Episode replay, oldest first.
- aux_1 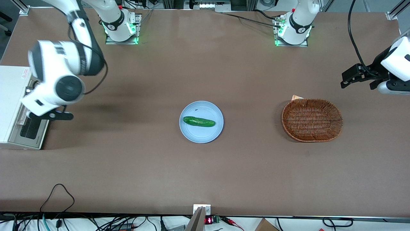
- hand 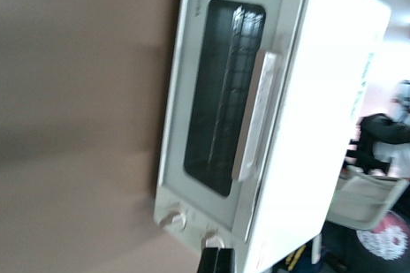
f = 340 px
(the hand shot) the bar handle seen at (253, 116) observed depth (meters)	0.333
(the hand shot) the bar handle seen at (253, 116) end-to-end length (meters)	0.132
